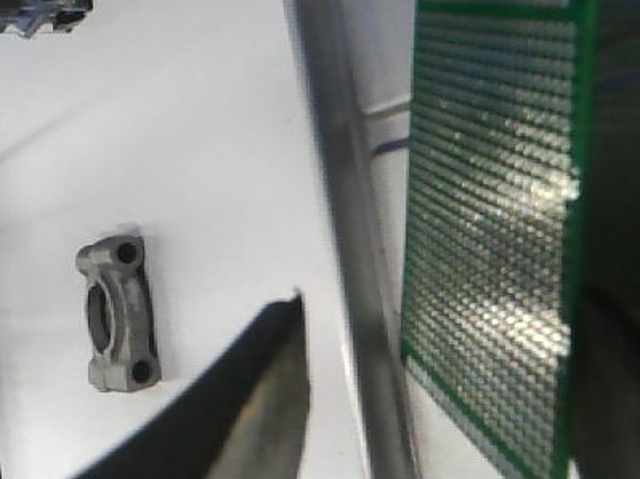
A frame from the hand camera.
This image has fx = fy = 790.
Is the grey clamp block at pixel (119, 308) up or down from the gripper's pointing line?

Down

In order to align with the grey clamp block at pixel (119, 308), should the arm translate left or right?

Left

